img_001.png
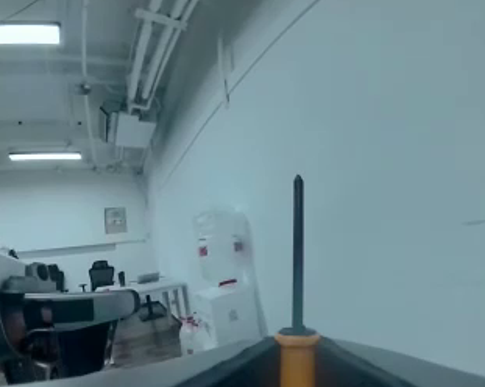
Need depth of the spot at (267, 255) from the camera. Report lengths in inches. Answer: 48.4 inches.
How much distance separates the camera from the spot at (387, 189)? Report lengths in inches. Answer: 25.5 inches.
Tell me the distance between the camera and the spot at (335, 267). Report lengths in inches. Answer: 32.2 inches.
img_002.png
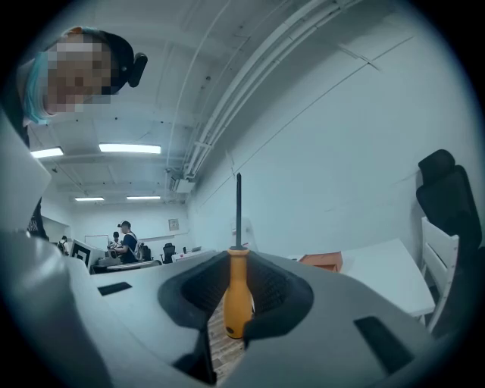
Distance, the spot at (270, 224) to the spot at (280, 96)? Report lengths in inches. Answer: 71.5 inches.
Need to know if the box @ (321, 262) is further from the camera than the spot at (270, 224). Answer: No.
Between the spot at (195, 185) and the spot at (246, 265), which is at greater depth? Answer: The spot at (195, 185).
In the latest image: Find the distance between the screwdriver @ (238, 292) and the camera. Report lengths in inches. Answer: 3.6 inches.
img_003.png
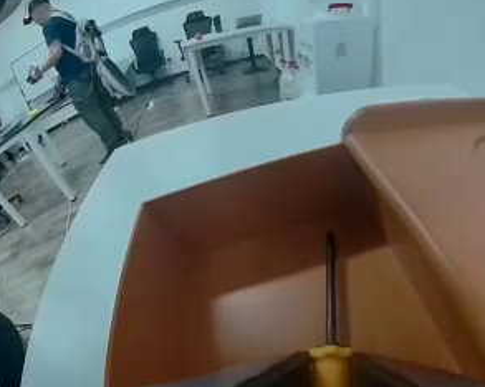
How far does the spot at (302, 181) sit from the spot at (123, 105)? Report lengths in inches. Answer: 203.4 inches.
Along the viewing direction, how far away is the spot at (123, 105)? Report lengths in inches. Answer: 179.5 inches.
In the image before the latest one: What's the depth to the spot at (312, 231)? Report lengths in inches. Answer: 41.4 inches.
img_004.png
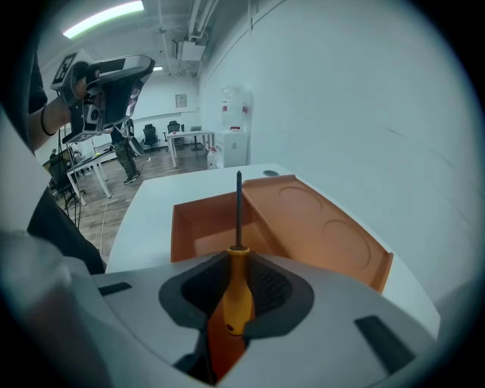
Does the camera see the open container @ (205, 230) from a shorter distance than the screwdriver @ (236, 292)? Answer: No.
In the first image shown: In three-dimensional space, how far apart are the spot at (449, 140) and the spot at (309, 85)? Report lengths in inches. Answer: 25.7 inches.
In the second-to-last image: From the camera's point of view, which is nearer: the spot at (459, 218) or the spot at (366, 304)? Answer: The spot at (459, 218).
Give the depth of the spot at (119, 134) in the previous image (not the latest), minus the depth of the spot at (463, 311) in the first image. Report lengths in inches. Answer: 96.7 inches.
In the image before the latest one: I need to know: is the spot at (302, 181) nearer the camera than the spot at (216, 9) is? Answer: Yes.
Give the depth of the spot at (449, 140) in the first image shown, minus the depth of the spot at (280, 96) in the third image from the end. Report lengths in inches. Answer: -31.3 inches.
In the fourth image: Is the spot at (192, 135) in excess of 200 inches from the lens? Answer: No.
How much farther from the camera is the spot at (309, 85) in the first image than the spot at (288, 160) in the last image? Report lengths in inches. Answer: 7.9 inches.
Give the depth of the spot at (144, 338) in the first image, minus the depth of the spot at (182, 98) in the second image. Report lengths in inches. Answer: 46.0 inches.
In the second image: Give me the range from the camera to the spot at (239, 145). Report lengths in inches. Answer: 79.4 inches.
